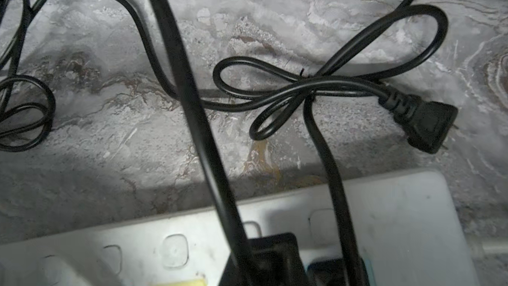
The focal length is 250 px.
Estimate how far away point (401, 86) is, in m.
0.164
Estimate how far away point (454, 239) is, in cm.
11.6
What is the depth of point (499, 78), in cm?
15.4
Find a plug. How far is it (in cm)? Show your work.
Pixel: (426, 119)
Endpoints: (408, 142), (421, 98)
Size in the image = √((421 - 408)² + (142 - 98)²) = 46 px
Real size ≈ 2.6 cm
Depth = focal length × real size / size in the image = 250 × 2.6 / 46 = 14.1 cm
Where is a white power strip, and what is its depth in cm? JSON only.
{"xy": [105, 273], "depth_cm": 14.5}
